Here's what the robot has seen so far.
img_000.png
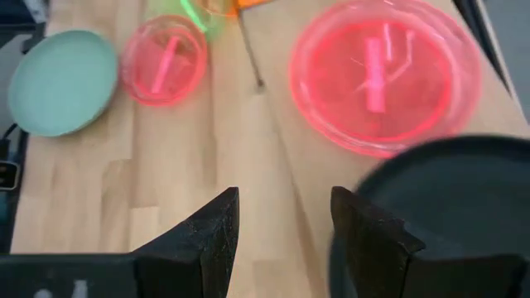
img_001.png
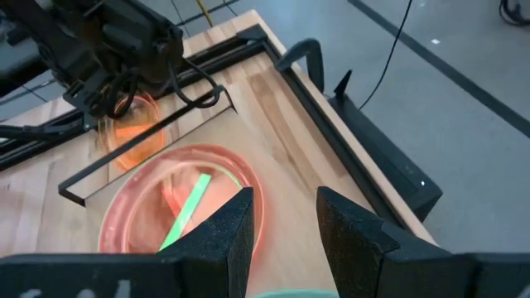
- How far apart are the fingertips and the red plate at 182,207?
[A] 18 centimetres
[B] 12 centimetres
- A
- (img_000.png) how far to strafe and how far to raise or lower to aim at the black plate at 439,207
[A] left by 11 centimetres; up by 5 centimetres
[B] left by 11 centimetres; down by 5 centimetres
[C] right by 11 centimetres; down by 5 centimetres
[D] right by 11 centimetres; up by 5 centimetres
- C
